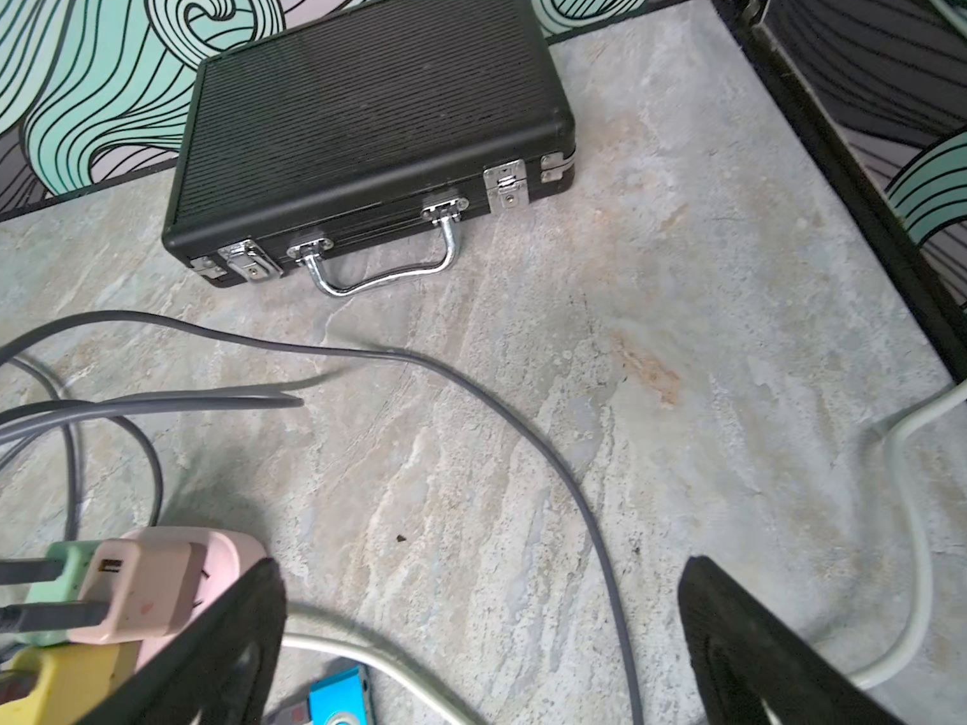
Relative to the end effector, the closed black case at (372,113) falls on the left.
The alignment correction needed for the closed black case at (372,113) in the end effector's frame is 3 inches to the left and 3 inches up.
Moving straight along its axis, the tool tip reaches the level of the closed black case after 11 inches.
